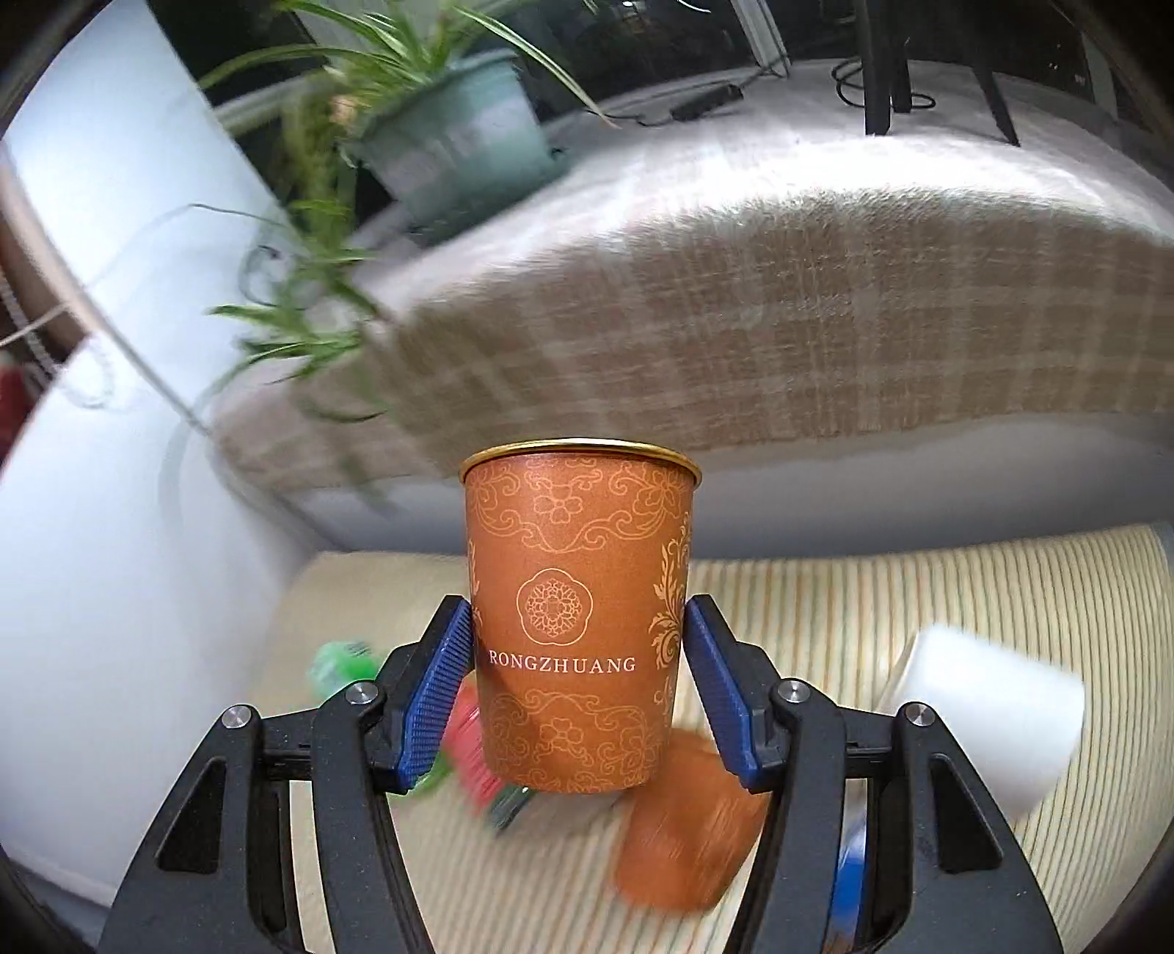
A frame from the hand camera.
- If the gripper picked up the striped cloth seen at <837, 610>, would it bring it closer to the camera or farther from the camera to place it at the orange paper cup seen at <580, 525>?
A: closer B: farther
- A: closer
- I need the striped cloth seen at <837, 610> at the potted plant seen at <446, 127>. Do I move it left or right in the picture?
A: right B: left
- B: left
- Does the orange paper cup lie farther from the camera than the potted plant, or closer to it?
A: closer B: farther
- A: closer
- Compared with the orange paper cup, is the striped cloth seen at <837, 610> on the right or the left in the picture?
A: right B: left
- A: right
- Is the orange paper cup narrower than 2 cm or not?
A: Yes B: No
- B: No
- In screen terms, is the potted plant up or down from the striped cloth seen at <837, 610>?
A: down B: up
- B: up
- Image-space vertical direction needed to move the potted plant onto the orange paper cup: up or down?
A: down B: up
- A: down
